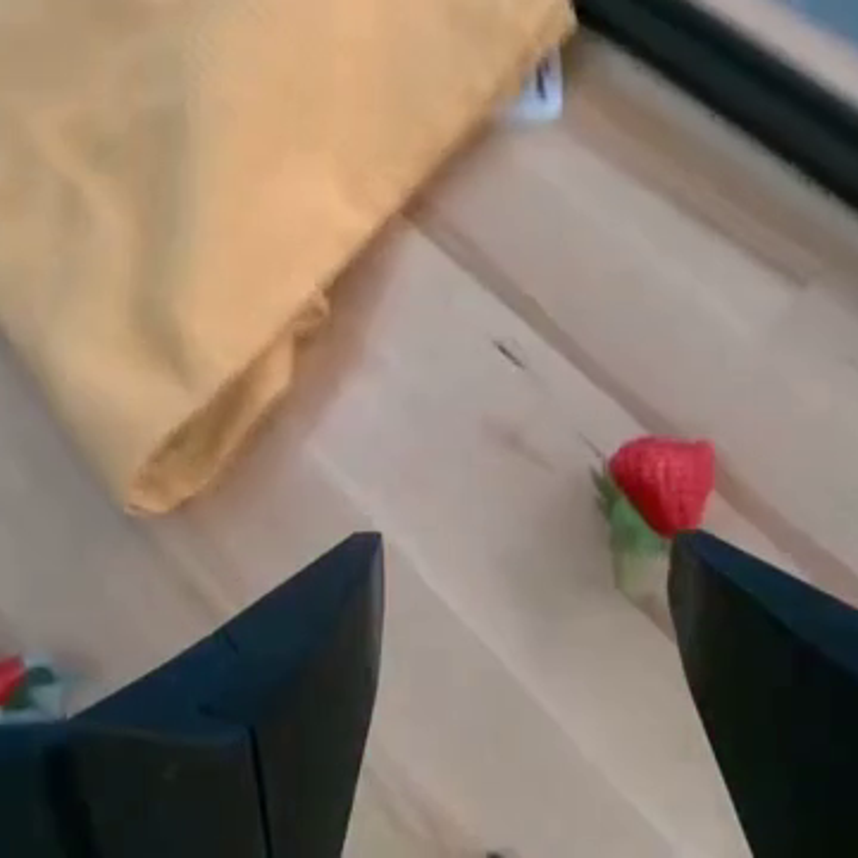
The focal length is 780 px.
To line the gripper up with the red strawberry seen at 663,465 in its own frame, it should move 4.8 cm right and 3.3 cm down.
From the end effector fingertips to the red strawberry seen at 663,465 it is 12.6 cm.
